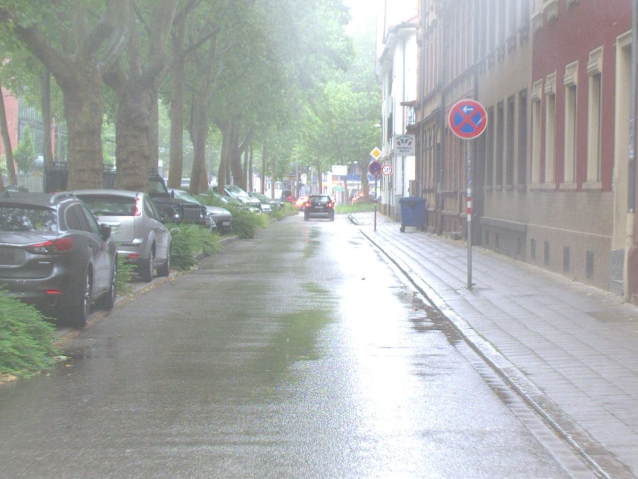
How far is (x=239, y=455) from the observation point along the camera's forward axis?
11.1 m

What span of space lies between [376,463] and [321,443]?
0.99 metres

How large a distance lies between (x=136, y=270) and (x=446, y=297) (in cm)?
485

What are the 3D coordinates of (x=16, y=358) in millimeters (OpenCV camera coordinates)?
(-2611, 1016, 15602)

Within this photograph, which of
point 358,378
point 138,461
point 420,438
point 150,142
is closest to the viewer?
point 138,461

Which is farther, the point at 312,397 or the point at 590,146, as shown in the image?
the point at 590,146

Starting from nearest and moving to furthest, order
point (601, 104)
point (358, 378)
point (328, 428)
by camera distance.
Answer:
point (328, 428), point (358, 378), point (601, 104)

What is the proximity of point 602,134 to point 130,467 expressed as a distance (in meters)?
18.1

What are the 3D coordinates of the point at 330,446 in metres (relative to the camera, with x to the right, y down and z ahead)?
(0.07, 1.33, 11.67)

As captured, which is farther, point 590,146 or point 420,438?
point 590,146

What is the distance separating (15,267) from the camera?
19.3 metres

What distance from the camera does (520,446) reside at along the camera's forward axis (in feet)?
38.1

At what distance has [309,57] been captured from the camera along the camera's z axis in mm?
75741

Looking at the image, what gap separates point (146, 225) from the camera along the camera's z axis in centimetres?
2903

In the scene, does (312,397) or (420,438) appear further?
(312,397)

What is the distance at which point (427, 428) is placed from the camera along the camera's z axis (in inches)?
492

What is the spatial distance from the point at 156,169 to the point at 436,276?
1359cm

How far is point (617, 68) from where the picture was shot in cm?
2623

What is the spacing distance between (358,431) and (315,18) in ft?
169

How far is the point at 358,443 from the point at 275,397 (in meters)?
2.63

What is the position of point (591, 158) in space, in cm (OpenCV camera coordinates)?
(452, -133, 2993)

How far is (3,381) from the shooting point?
14963 mm

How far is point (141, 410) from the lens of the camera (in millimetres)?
13654
